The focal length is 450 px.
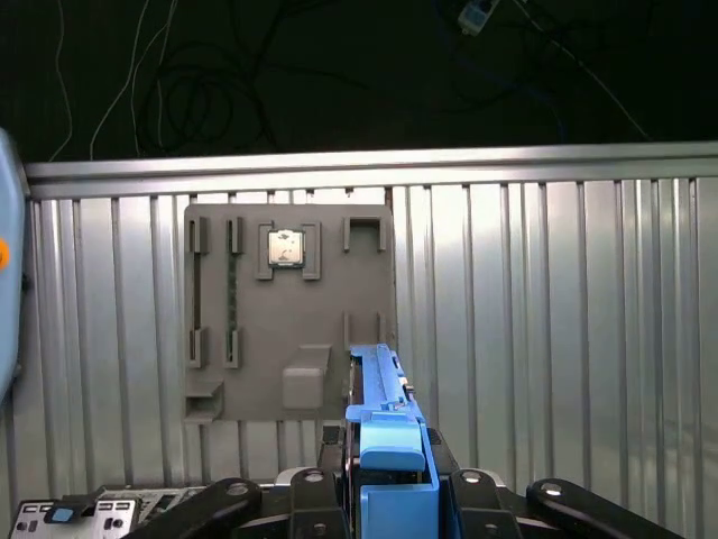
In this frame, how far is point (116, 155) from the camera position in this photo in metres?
1.287

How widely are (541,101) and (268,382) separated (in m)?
1.229

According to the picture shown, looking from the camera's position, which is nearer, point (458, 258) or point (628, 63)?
point (458, 258)

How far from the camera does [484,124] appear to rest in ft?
4.269

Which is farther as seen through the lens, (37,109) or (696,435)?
(37,109)

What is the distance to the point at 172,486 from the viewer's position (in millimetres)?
455

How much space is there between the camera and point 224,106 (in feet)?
4.205

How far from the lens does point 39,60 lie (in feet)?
4.197

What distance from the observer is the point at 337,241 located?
0.447 metres

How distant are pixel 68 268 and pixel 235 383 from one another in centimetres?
20.8

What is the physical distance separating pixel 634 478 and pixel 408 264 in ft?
1.088

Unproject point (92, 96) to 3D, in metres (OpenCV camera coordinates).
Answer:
(-0.779, -0.523, 1.281)

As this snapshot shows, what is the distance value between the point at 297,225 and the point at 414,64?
3.417ft

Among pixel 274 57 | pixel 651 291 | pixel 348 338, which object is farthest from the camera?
pixel 274 57

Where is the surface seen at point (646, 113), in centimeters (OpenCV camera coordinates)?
(85.8, -48.1, 130.8)

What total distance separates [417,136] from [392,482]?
1.276 metres

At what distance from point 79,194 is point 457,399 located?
44.2 centimetres

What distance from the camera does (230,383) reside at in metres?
0.448

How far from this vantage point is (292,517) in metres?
0.091

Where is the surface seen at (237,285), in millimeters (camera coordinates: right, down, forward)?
(-122, 11, 445)

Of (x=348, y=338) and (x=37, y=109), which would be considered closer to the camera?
(x=348, y=338)

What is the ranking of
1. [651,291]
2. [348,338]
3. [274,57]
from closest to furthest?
1. [348,338]
2. [651,291]
3. [274,57]

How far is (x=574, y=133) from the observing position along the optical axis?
1.306 m
